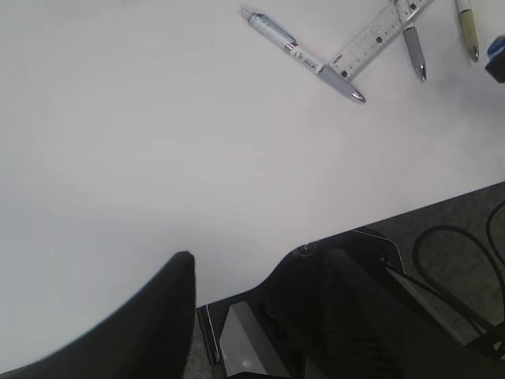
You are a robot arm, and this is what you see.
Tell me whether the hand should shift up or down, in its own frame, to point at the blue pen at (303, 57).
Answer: up
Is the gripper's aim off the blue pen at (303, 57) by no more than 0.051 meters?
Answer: nope
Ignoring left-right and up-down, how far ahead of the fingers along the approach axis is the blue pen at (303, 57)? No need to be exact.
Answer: 0.29 meters
